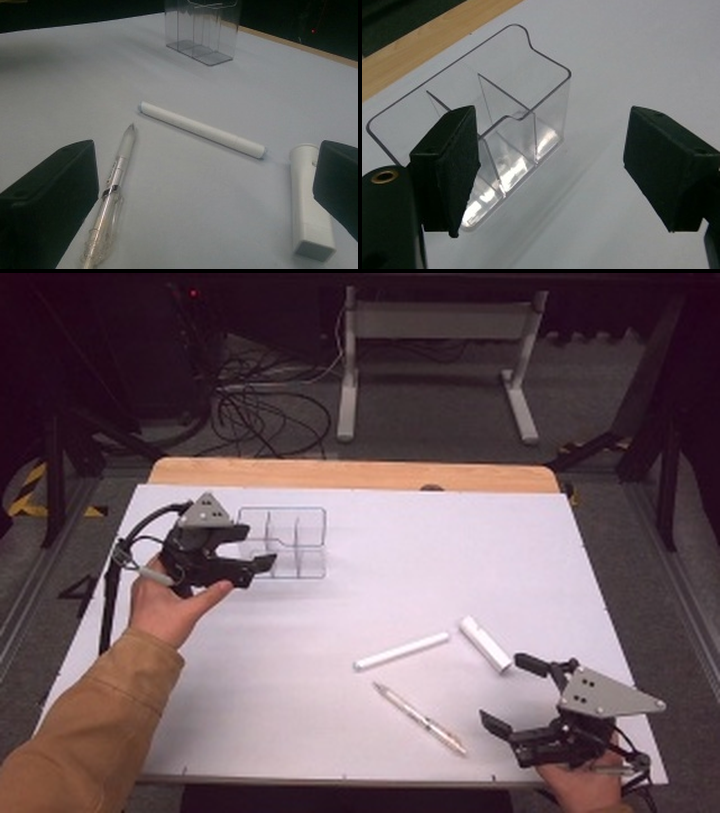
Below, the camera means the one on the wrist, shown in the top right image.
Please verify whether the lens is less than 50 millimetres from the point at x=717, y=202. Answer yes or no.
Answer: no
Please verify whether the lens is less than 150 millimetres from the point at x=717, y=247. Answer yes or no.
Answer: yes
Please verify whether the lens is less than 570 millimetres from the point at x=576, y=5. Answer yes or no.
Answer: yes
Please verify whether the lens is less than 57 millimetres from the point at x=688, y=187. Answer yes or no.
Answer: no
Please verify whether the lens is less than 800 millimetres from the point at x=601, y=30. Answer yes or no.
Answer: yes
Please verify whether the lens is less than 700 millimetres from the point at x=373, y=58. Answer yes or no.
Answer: yes
